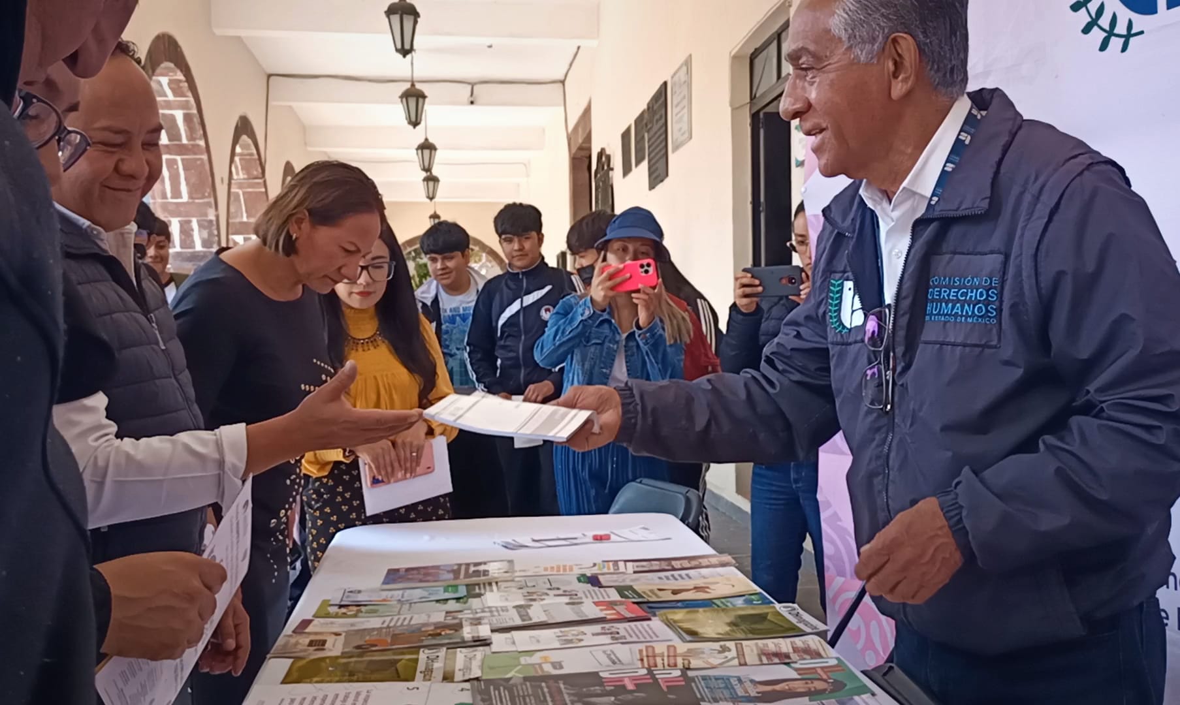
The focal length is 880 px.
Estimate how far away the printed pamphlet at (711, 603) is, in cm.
138.9
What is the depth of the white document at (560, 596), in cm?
144.6
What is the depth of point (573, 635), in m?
1.248
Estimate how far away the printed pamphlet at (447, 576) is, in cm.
161.1
